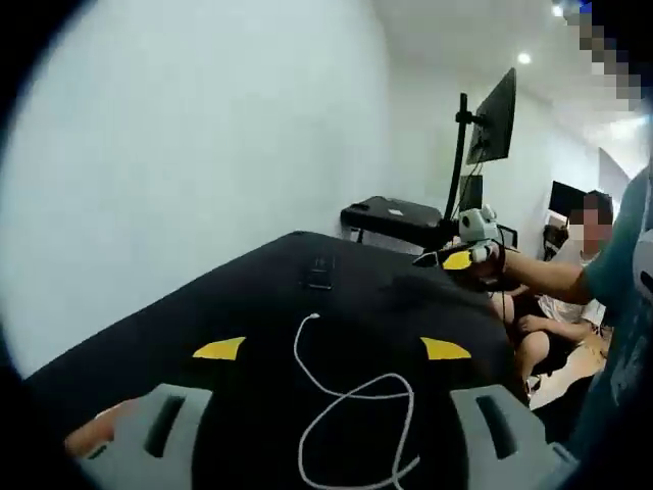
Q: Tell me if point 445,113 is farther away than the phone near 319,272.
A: yes
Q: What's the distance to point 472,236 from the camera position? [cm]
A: 37.4 centimetres
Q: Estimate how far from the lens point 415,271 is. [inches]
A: 22.9 inches
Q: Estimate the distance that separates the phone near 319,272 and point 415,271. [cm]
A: 27.7 centimetres
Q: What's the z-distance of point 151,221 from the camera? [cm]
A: 28.4 centimetres
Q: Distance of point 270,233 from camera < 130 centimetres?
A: yes
